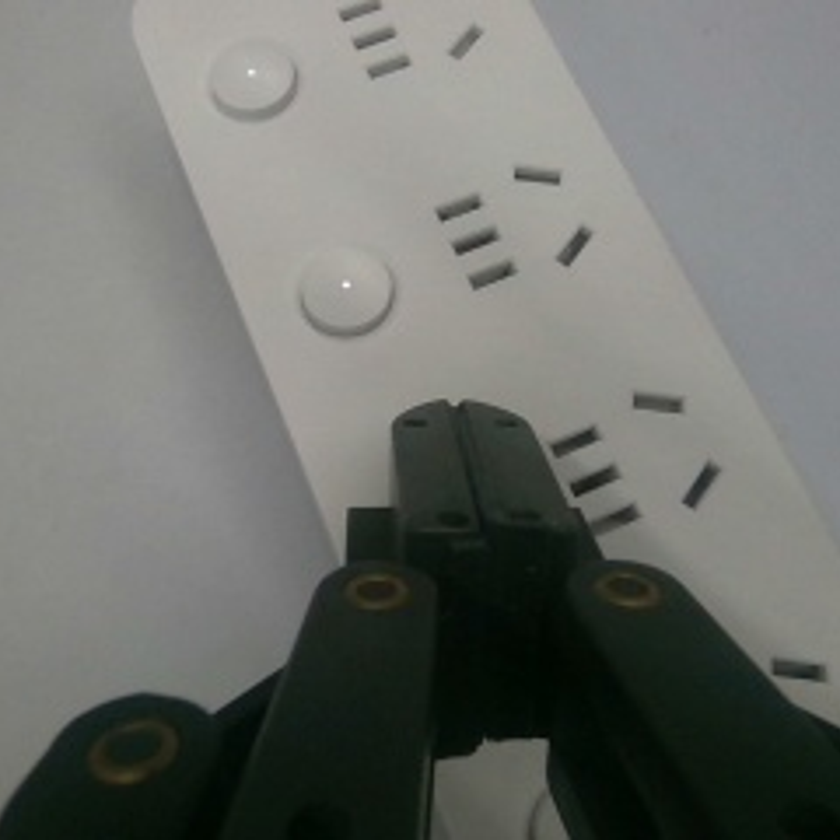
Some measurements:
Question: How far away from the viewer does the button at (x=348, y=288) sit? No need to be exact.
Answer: Approximately 0.12 metres.

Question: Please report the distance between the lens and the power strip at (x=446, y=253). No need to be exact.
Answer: I'd estimate 0.12 metres.

